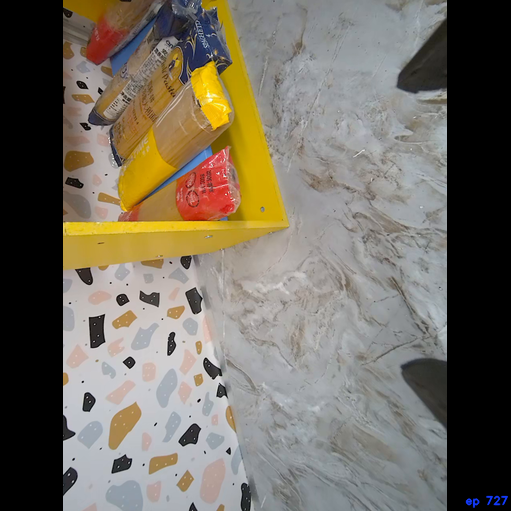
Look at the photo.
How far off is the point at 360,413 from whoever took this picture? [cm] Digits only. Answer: 41.8
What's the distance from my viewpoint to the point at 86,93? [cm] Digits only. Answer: 59.7
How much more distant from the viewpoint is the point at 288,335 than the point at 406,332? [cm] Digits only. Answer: 12.6
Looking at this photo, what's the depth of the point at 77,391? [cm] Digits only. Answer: 46.5
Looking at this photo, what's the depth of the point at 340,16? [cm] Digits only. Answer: 35.7
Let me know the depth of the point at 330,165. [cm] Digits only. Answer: 39.7
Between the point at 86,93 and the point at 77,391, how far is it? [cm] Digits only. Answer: 61.4
